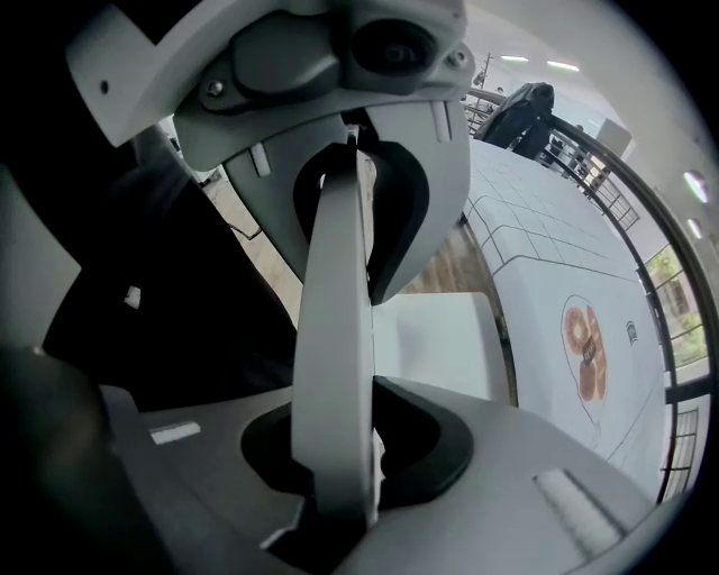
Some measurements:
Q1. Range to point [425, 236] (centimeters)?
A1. 7.6

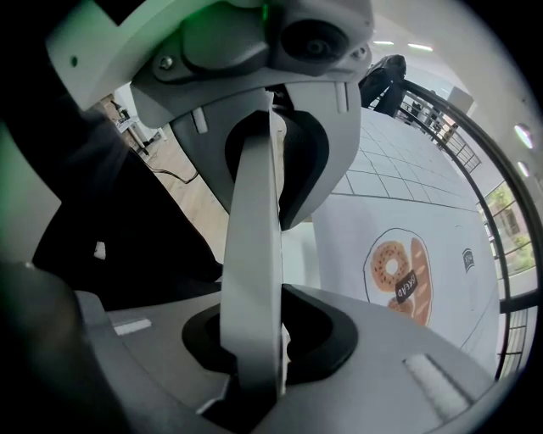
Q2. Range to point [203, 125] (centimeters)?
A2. 4.8

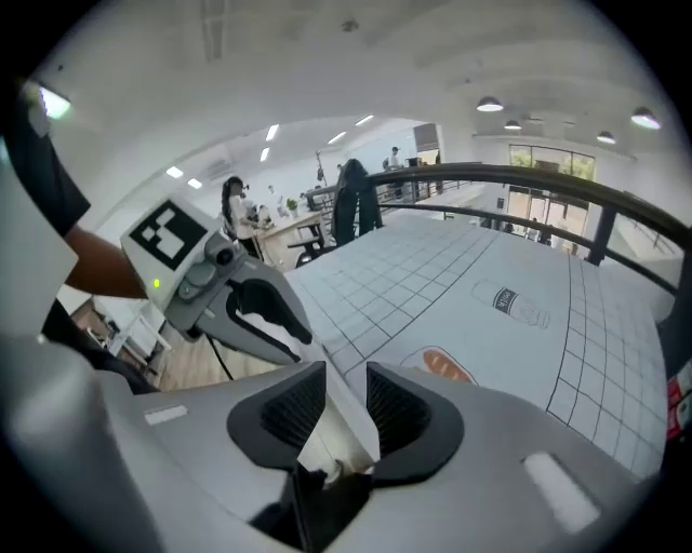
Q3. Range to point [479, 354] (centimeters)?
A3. 22.4

